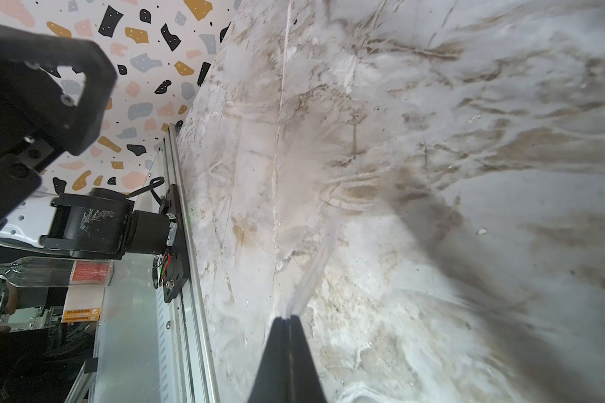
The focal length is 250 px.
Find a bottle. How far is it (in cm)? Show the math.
Pixel: (33, 270)
Edges: (43, 257), (43, 286)
Size in pixels = 286 − 257 = 29 px
Physical size ≈ 7.1 cm
Depth = focal length × physical size / size in pixels = 250 × 7.1 / 29 = 61.2 cm
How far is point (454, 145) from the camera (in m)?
0.141
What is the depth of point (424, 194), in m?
0.147
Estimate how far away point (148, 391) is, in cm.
35.7
